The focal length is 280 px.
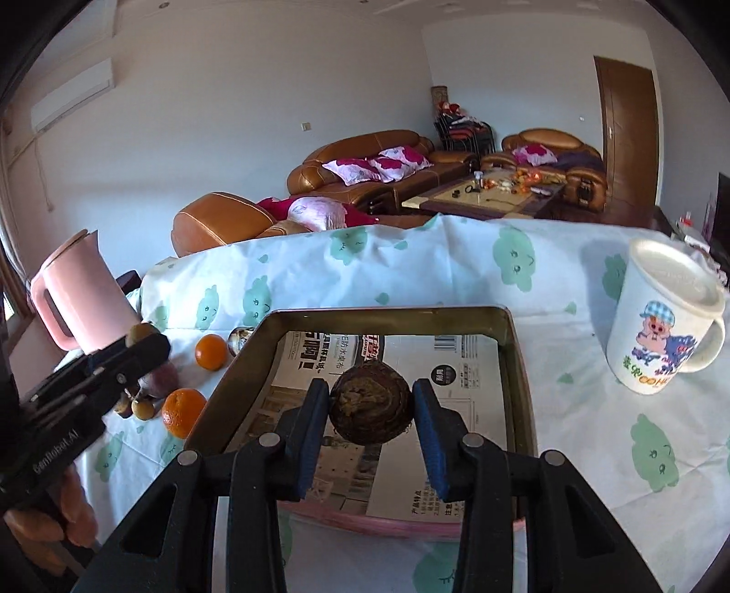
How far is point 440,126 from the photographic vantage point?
10.881 feet

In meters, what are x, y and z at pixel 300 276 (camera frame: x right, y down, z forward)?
(-0.075, -0.042, 0.302)

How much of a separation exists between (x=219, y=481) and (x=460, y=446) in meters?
0.07

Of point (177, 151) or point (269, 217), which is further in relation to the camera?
point (177, 151)

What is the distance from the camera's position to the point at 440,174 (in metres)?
2.51

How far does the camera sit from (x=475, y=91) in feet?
9.62

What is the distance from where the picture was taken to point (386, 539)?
0.12 metres

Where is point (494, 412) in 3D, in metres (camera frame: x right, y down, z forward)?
(0.086, 0.067, 0.169)

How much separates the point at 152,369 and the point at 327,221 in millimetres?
1287

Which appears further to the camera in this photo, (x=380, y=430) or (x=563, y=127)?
(x=563, y=127)

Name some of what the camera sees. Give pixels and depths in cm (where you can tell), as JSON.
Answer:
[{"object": "cloud-print tablecloth", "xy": [456, 265], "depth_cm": 25.6}, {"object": "pink kettle", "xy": [78, 292]}, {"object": "lid", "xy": [675, 275]}, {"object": "tray", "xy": [388, 315], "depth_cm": 21.8}]

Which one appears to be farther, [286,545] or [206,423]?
[206,423]

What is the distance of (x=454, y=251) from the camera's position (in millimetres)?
259

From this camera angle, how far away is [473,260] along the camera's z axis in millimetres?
254

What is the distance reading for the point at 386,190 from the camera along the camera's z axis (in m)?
2.12

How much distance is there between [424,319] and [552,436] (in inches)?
5.11

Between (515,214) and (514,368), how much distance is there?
136.3cm

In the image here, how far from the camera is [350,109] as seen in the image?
2.59m
